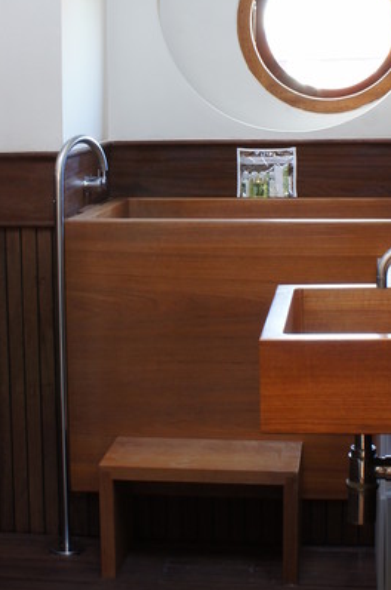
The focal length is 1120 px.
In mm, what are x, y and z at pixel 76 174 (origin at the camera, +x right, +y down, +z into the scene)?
(-369, -373, 3457)

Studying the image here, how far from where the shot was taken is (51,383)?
338 centimetres

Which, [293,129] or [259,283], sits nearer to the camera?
[259,283]

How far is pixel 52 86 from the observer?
3235mm

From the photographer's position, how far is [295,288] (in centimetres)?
242

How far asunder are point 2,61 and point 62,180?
0.39 meters

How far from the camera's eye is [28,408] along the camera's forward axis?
3.39 meters

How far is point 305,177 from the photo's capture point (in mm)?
3819

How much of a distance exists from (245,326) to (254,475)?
1.41 feet

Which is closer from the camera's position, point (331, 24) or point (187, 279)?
point (187, 279)

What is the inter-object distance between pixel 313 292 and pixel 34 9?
133 centimetres

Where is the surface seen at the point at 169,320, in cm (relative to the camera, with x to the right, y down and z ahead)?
(-7, 7, 326)

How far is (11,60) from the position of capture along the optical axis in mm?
3219

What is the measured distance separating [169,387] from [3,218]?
2.26ft

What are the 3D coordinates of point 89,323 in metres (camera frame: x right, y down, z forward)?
(-0.31, 0.08, 3.29)

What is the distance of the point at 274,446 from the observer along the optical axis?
10.4ft

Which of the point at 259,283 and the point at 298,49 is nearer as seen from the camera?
the point at 259,283

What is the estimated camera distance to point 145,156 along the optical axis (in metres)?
3.90

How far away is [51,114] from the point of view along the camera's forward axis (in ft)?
10.7

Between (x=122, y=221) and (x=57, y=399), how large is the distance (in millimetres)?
549

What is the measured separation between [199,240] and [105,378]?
0.49 meters
